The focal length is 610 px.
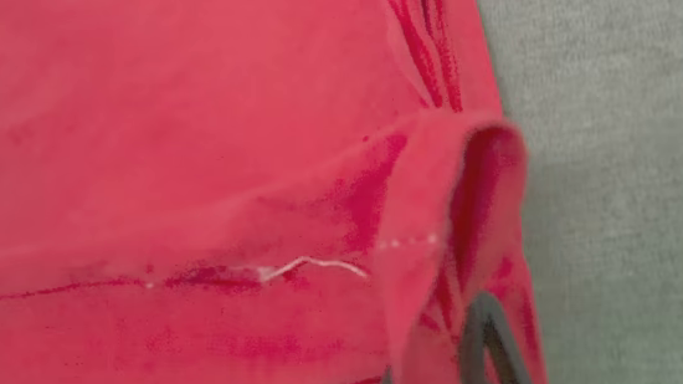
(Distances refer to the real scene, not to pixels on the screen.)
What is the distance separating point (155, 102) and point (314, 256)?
91 mm

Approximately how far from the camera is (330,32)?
0.669 feet

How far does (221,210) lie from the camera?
0.600 feet

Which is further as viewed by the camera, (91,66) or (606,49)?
(91,66)

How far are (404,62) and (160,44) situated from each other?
0.100m

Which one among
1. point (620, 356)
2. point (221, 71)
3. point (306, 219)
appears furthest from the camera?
point (221, 71)

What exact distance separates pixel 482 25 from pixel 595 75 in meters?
0.040

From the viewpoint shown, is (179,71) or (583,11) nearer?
(583,11)

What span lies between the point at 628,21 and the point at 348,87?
0.277 feet

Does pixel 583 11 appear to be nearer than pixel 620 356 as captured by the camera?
No

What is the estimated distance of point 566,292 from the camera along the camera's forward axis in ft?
0.465

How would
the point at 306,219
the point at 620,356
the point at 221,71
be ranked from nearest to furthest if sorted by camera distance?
the point at 620,356 < the point at 306,219 < the point at 221,71

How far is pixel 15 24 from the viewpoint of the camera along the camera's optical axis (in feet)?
0.907

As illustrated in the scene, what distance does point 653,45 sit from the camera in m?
0.158

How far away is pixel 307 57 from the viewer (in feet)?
0.668

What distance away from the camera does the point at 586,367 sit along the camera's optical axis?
0.134 metres

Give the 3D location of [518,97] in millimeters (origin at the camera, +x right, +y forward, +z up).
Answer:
(50, 169, 27)

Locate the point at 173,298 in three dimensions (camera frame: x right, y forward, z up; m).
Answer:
(-0.047, 0.187, -0.031)

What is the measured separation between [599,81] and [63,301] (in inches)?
6.81

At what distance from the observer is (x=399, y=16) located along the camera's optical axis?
0.189m

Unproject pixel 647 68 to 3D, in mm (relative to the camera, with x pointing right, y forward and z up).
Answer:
(83, 156, 34)

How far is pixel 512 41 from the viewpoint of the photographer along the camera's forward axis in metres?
0.178
